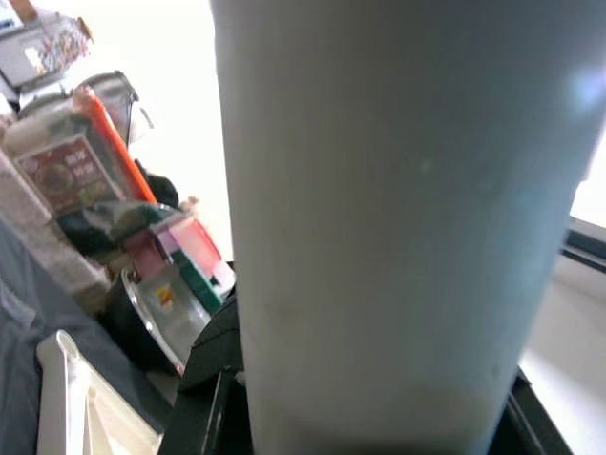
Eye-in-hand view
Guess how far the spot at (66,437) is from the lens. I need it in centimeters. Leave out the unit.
50.2
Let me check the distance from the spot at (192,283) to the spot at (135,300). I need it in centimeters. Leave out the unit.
16.2
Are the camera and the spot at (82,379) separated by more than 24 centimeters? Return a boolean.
True
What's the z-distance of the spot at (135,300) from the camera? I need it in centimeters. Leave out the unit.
108.3
